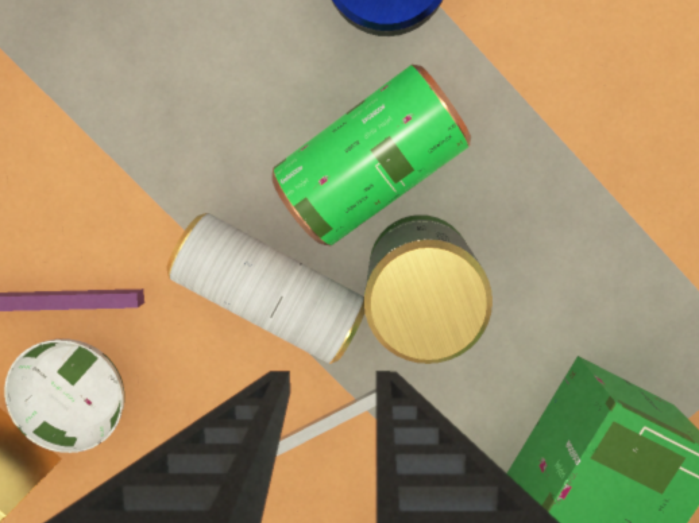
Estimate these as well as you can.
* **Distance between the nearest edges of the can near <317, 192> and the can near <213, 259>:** 22mm
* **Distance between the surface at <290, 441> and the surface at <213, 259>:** 164mm
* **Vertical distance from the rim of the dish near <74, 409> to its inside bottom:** 19mm
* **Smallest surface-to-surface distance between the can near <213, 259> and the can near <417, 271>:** 7mm
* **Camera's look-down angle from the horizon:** 77 degrees
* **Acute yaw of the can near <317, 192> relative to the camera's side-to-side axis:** 36 degrees
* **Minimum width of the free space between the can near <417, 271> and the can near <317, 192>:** 15mm
